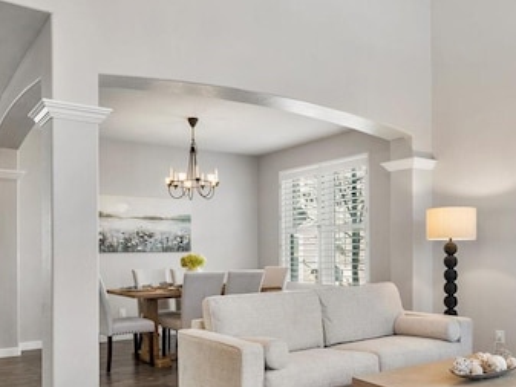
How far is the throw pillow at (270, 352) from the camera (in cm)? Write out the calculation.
Endpoints: (250, 337), (278, 369)
Actual span ~ 24.9 cm
Span in pixels = sqrt((278 - 250)**2 + (369 - 337)**2) = 43 px
Focal length ~ 510 px
Depth = focal length * actual span / span in pixels = 510 * 24.9 / 43 = 295.3 cm
